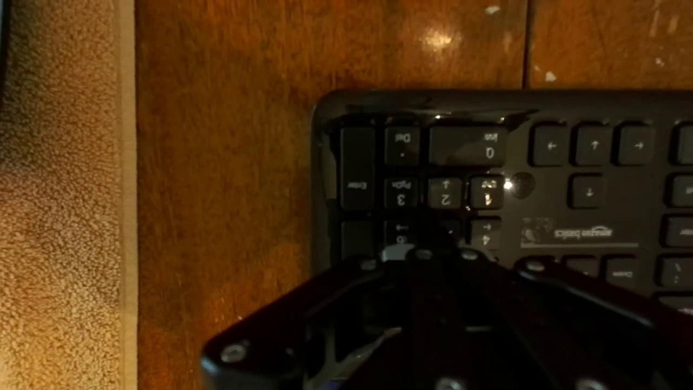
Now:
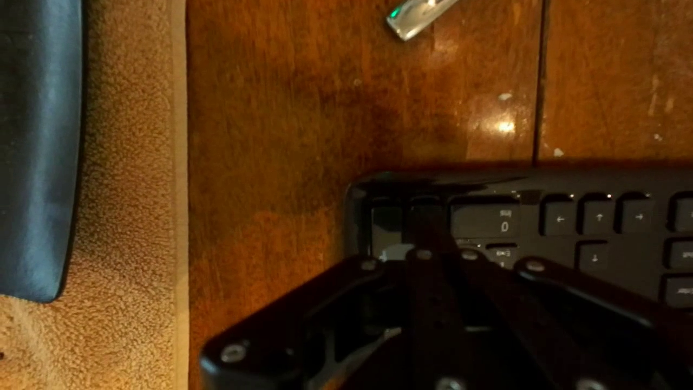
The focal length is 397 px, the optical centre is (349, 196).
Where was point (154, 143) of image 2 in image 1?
[95, 49]
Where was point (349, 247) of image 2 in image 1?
[317, 181]
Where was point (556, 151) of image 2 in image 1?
[548, 76]
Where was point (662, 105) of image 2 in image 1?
[665, 25]
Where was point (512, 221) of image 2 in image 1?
[498, 147]
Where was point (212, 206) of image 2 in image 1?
[164, 129]
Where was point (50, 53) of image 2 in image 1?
out of view
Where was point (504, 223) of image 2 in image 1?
[489, 149]
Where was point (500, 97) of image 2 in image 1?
[487, 10]
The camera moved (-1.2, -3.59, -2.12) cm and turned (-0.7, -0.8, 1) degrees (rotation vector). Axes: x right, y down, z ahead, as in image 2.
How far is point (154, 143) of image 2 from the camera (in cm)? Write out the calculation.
Match in image 1: (95, 49)
Lens distortion: small
With the camera's turn undone = (95, 49) rotated by (0.7, 0.8, -1) degrees = (99, 49)
Parallax in y = 49 − 143 = -94 px
Pixels from centre = 49 − 196 = -147 px
Depth = (focal length × move down − pixels from centre × move ahead) ÷ parallax = (397 × (-3.59) − (-147) × (-2.12)) ÷ (-94) = (-1425.23 − 311.64) ÷ (-94) = -1736.87 ÷ (-94) = 18.5 cm
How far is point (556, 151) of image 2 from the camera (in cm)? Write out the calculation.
Match in image 1: (548, 76)
Lens distortion: small
With the camera's turn undone = (548, 76) rotated by (0.7, 0.8, -1) degrees = (554, 66)
Parallax in y = 66 − 151 = -85 px
Pixels from centre = 66 − 196 = -130 px
Depth = (focal length × move down − pixels from centre × move ahead) ÷ parallax = (397 × (-3.59) − (-130) × (-2.12)) ÷ (-85) = (-1425.23 − 275.6) ÷ (-85) = -1700.83 ÷ (-85) = 20.0 cm
